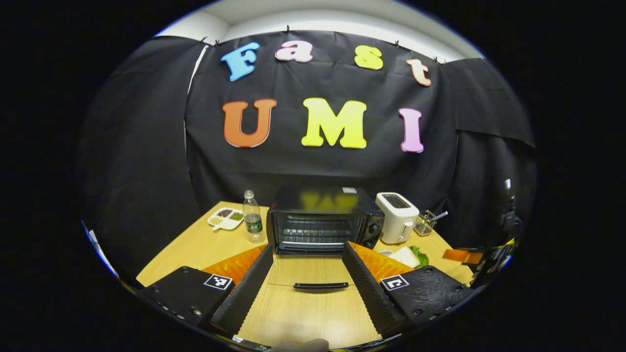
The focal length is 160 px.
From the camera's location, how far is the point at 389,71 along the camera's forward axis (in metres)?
0.636

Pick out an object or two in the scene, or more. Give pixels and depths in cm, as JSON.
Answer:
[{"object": "lowered door", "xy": [311, 274], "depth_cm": 38.1}]

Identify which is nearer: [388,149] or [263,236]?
[263,236]

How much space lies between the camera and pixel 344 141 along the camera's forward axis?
31.06 inches

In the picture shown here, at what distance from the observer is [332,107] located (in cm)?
74.0

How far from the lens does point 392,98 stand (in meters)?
0.696

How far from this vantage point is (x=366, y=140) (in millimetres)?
788

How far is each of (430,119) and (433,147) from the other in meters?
0.206

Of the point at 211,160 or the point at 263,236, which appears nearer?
the point at 263,236

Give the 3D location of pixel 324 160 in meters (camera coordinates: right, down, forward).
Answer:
(0.068, -0.114, 0.801)

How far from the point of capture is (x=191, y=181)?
0.736 meters

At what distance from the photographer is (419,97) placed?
25.65 inches

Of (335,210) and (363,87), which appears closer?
(335,210)

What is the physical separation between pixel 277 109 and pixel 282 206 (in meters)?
0.593

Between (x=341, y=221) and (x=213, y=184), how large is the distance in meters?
0.758

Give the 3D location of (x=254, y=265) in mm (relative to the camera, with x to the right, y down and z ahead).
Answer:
(-43, 73, 94)

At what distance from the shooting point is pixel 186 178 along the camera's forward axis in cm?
69.8

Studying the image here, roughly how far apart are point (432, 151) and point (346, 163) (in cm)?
58.9
